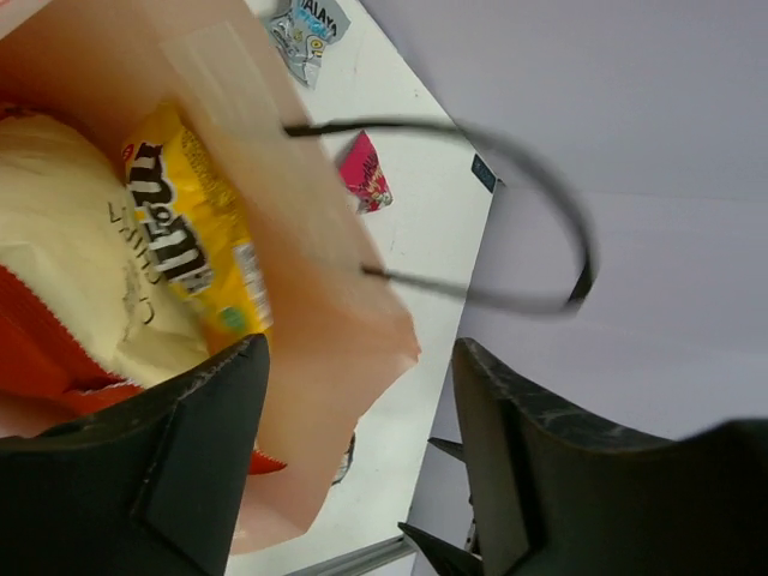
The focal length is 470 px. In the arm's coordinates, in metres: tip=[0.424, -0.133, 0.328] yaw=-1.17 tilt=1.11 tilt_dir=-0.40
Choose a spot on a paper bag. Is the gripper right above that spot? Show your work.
Paper bag: pixel (241, 87)
Where the gripper would land: (8, 262)
Offset right in the image ≈ 0.020 m
Offset up in the image ≈ 0.089 m
Image right, in the arm's axes = (cos(yaw), sin(yaw)) = (cos(-1.17), sin(-1.17)) = (0.390, -0.921)
Image up, in the arm's axes = (-sin(yaw), cos(yaw)) = (0.921, 0.390)
Move = offset right × image right + offset up × image up = 0.020 × (0.390, -0.921) + 0.089 × (0.921, 0.390) = (0.090, 0.016) m
Goal = tip + move = (0.424, -0.133) + (0.090, 0.016) = (0.514, -0.117) m
Distance to move = √(0.090² + 0.016²) = 0.091 m
Lined up (within 0.02 m)? 0.091 ≥ 0.02, so no
